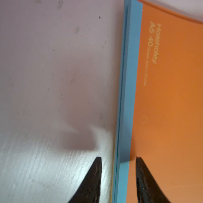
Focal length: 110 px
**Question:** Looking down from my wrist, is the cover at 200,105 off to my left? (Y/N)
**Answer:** N

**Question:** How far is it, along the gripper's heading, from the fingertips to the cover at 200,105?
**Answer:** 0.037 m

